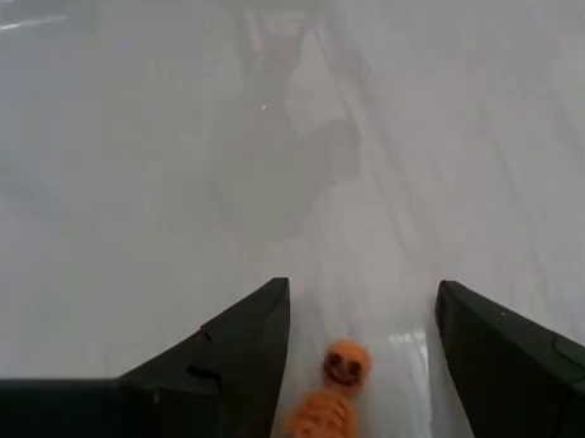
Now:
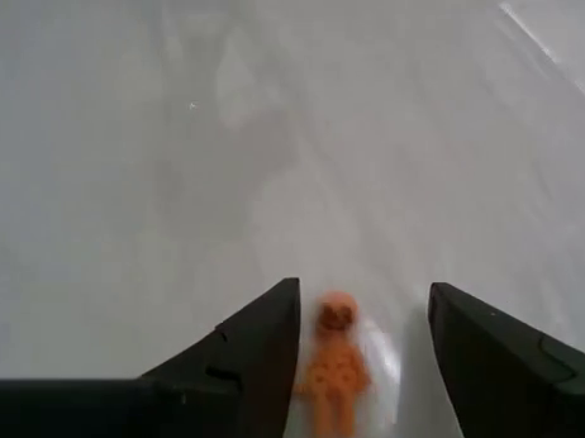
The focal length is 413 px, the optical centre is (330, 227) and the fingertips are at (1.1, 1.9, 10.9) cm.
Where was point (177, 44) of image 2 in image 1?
[260, 47]
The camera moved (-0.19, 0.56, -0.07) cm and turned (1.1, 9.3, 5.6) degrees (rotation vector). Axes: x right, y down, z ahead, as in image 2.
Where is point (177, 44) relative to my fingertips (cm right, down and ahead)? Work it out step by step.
In image 1: (260, 47)
Lens distortion: small
Corrected for the turn = (260, 47) rotated by (-1.1, -9.3, -5.6) degrees = (172, 60)
Parallax in y = 60 - 44 = 16 px
Pixels from centre = 60 - 227 = -167 px
Depth = (focal length × move down - pixels from centre × move ahead) / parallax = (413 × 0.56 - (-167) × (-0.07)) / 16 = (231.28 - 11.69) / 16 = 219.59 / 16 = 13.7 cm
Right of the camera = (x - centre x) × depth / focal length = (177 - 330) × 13.7 / 413 = -5.1 cm
Down from the camera = (y - centre y) × depth / focal length = (44 - 227) × 13.7 / 413 = -6.1 cm
From the fingertips = (right, down, depth) - fingertips = (-5.1, -6.1, 13.7) - (1.1, 1.9, 10.9) = (-6.2, -8.0, 2.8) cm
Between the fingers? no
